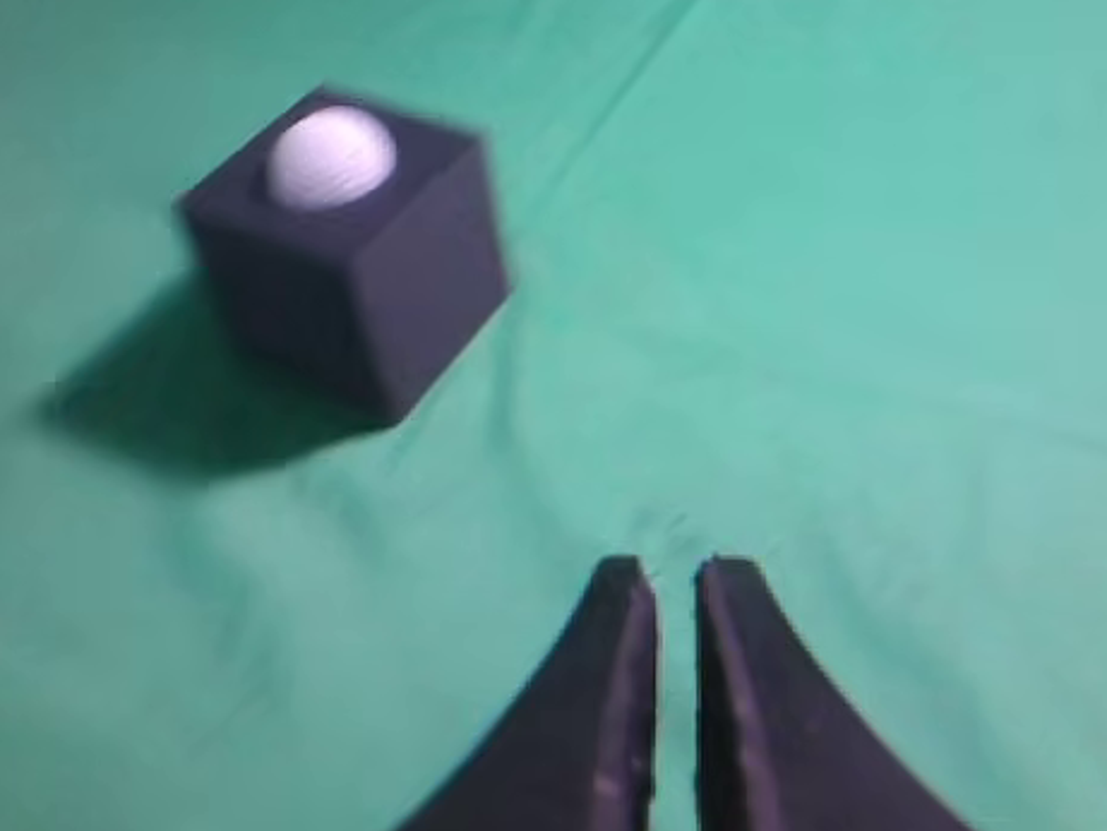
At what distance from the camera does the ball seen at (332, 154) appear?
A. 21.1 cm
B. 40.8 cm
B
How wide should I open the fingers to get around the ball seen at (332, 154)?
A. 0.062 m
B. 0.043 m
B
